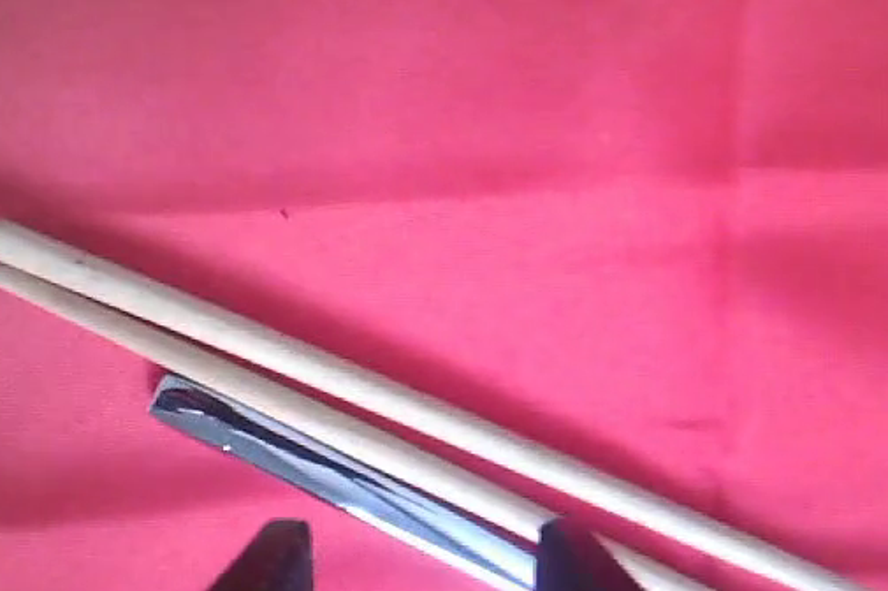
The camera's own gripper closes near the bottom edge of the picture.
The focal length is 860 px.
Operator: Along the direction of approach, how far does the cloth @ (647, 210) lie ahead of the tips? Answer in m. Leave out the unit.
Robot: 0.059
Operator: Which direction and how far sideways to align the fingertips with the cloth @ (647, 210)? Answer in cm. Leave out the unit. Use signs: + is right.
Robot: 4.2
